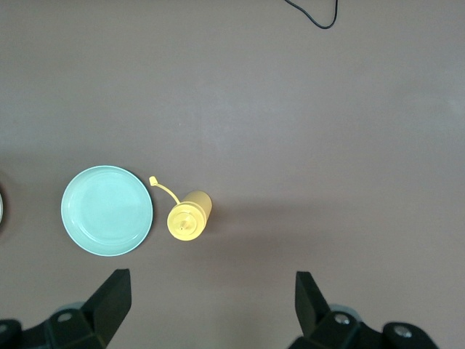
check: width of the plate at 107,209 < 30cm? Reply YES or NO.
YES

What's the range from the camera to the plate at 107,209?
61.8cm

